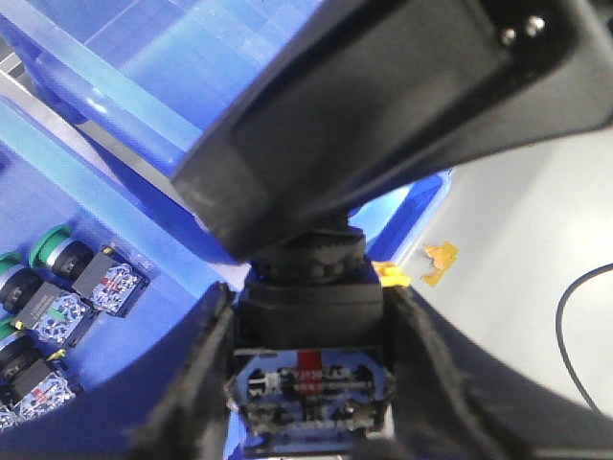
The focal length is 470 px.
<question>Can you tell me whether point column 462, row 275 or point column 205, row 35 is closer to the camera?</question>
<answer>point column 205, row 35</answer>
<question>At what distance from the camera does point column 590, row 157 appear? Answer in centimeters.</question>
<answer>~138 centimetres</answer>
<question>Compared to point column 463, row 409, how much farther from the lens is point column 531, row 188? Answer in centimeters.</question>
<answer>~128 centimetres</answer>
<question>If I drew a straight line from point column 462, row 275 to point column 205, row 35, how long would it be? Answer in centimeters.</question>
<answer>~100 centimetres</answer>
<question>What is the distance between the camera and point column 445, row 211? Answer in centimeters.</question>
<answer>~131 centimetres</answer>
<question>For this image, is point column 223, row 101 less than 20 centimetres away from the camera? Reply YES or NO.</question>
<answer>NO</answer>
